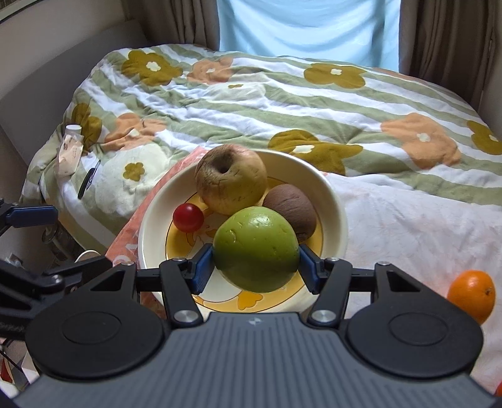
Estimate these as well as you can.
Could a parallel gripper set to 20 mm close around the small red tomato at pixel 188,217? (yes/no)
no

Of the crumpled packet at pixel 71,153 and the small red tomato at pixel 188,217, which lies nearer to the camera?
The small red tomato, by the look of it.

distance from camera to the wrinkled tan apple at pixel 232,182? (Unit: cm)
Its depth is about 20.9 cm.

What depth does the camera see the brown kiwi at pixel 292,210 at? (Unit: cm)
That's 20.6 cm.

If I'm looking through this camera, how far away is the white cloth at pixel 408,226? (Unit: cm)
It's roughly 21.8 cm from the lens.

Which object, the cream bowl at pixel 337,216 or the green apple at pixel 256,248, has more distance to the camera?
The cream bowl is further.

